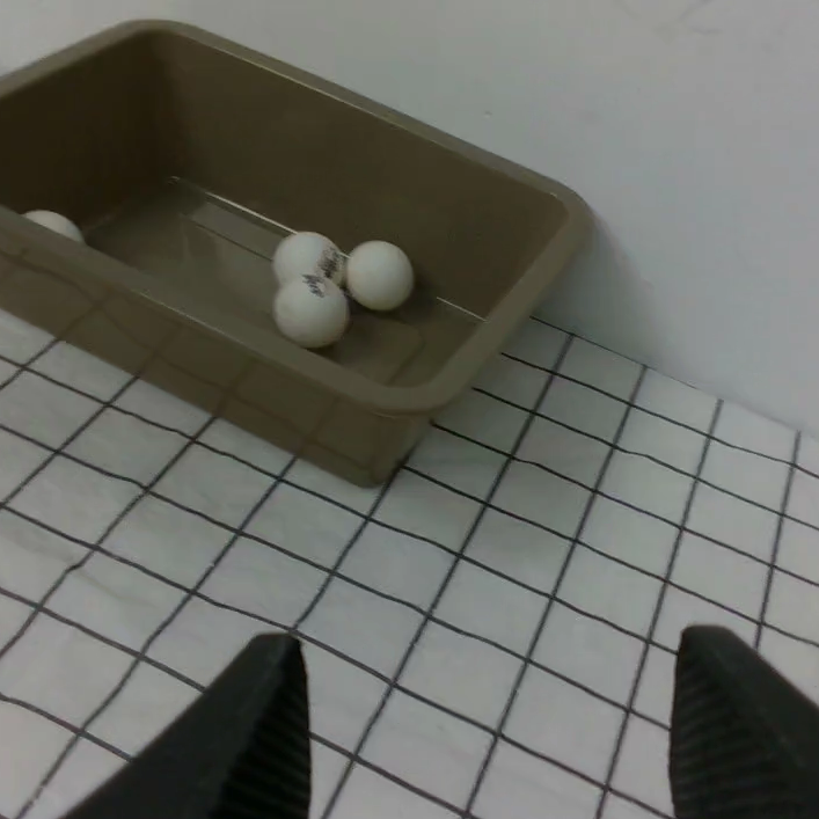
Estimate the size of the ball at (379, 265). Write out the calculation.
Actual size: about 4.0 cm
Edges: (379, 241), (379, 309)
Apparent size = 309 - 241 = 68 px
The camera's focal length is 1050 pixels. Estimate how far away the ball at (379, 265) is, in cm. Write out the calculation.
Depth = focal length * actual size / apparent size = 1050 * 4.0 / 68 = 61.8 cm
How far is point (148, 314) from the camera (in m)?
0.502
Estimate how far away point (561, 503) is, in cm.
57.3
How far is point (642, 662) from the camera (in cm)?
50.5
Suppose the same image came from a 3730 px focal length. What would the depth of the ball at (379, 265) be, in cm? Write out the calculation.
Depth = focal length * actual size / apparent size = 3730 * 4.0 / 68 = 219.4 cm
